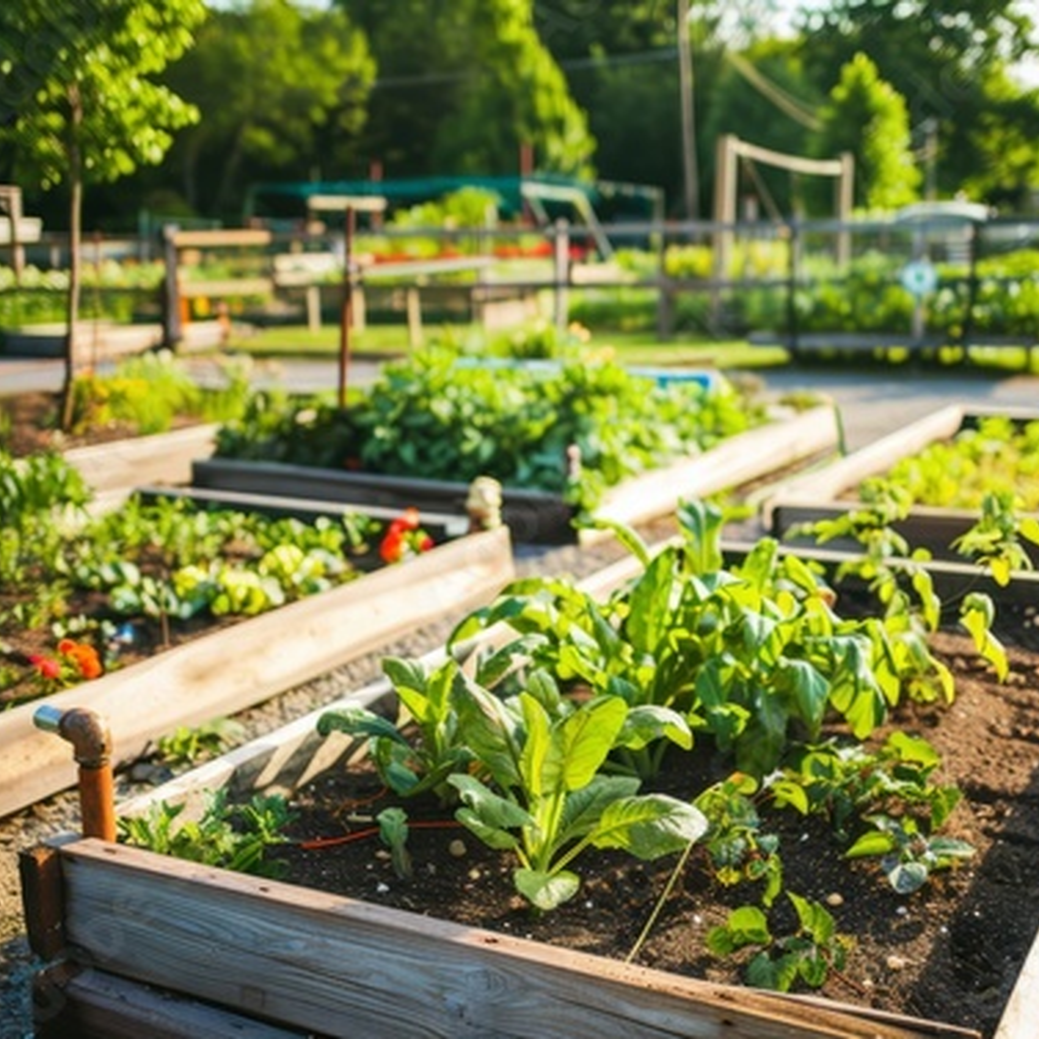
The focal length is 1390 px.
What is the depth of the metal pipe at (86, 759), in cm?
257.0
